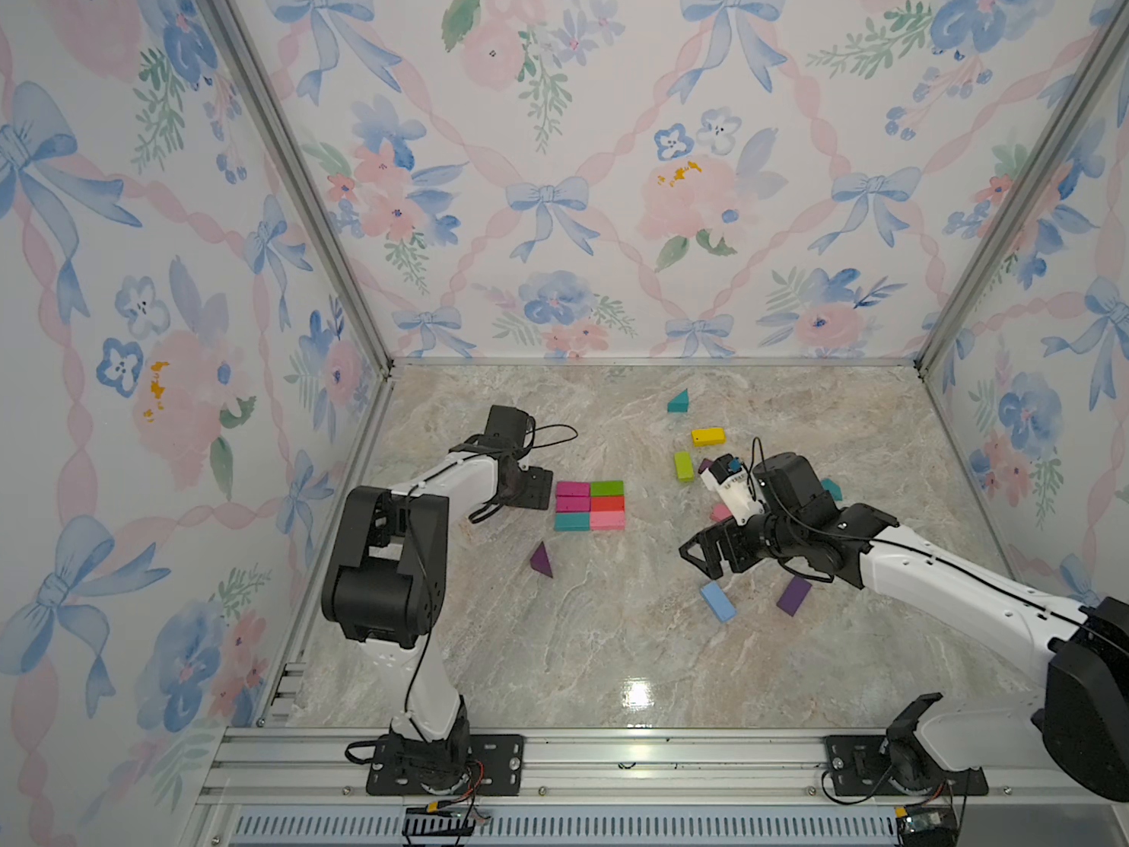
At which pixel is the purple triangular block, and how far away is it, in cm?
(539, 561), 92.3 cm
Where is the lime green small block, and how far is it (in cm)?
(684, 462), 106.3 cm
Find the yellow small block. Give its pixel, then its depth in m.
(701, 438), 1.098 m
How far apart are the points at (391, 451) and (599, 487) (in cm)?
41.1
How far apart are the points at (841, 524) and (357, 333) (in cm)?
100.1
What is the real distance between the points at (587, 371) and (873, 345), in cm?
62.9
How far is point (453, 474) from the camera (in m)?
0.636
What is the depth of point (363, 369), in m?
1.209
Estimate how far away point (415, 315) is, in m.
1.180
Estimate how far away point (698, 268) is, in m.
1.093
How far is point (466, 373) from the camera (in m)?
1.217
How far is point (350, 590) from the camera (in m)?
0.506
